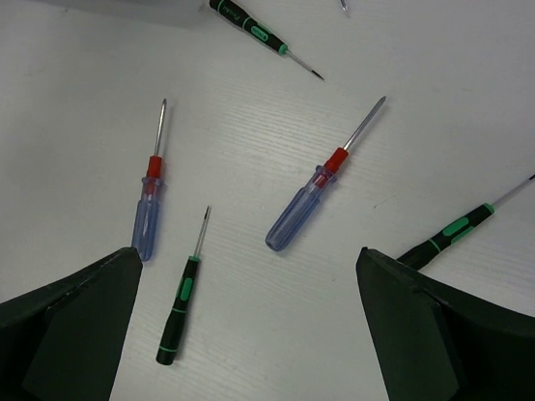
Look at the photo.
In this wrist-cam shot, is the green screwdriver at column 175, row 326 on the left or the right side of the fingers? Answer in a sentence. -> To reach the green screwdriver at column 175, row 326, the hand has to go left.
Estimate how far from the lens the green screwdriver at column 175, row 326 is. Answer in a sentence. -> The range from the camera to the green screwdriver at column 175, row 326 is 13.3 in.
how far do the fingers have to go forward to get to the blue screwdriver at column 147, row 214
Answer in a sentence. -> Moving straight along its axis, the tool tip reaches the level of the blue screwdriver at column 147, row 214 after 5.9 in.
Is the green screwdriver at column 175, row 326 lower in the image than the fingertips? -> Yes.
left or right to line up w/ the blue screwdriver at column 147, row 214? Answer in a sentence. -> Horizontally, the blue screwdriver at column 147, row 214 is offset from the gripper to the left.
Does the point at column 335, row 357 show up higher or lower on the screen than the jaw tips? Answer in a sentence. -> In the camera image, the point at column 335, row 357 appears lower than the jaw tips.
